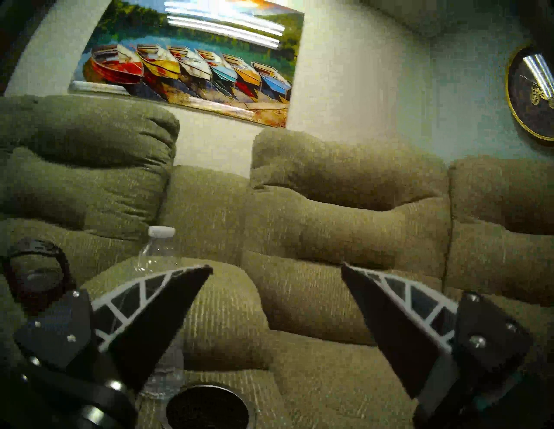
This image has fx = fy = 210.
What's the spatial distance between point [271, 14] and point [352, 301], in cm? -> I get 151.4 cm.
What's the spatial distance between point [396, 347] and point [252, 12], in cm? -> I get 154.6 cm.
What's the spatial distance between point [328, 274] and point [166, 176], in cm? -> I get 60.1 cm.
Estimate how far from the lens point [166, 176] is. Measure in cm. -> About 68.0 cm from the camera.
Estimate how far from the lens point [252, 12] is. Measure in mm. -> 1038 mm, roughly.
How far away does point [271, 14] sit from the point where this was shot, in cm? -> The depth is 106.7 cm.
